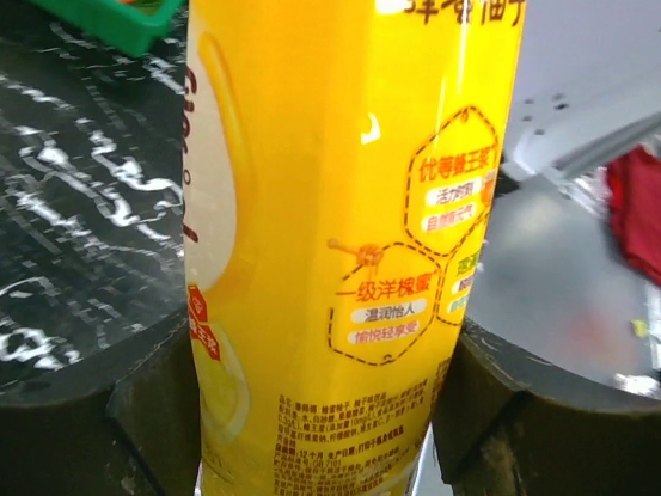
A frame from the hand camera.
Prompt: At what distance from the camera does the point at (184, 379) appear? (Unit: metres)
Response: ~0.109m

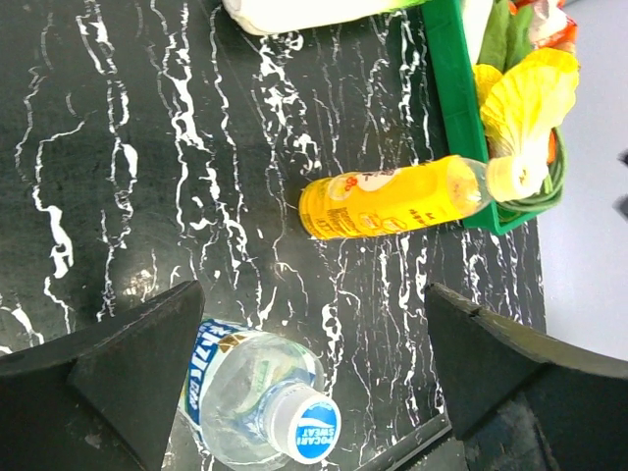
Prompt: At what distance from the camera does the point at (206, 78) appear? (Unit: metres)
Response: ~0.353m

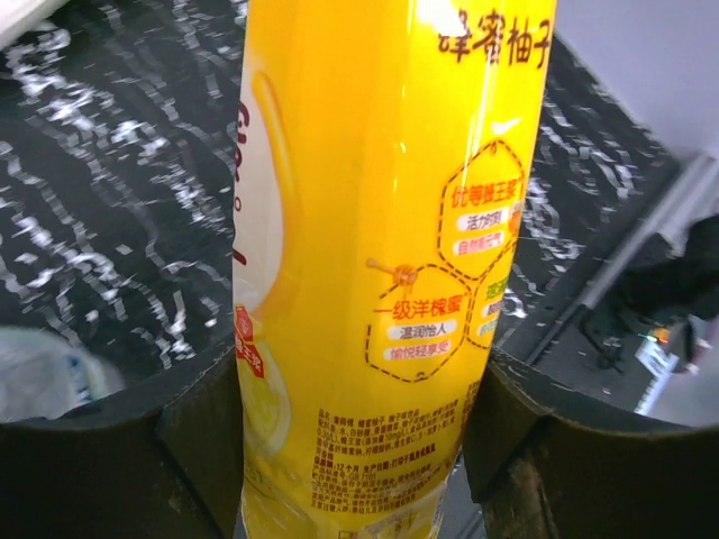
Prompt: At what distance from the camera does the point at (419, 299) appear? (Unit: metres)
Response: ~0.075m

